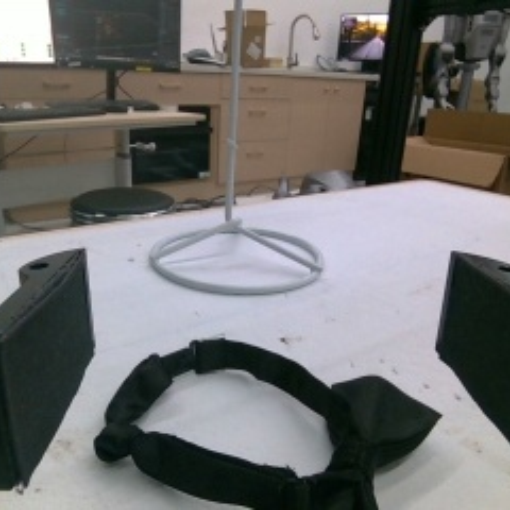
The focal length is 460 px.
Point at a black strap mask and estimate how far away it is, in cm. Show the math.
Position in the image: (381, 421)
Edges: (117, 394), (389, 462)
Size in the image = sqrt((389 - 117)^2 + (462 - 394)^2) = 280 px
Actual size: about 10.8 cm
Depth = focal length * actual size / size in the image = 460 * 10.8 / 280 = 17.7 cm
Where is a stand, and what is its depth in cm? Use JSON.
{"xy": [175, 247], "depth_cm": 36.5}
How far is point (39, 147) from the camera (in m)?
2.344
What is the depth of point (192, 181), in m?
2.961
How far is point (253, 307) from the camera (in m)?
0.295
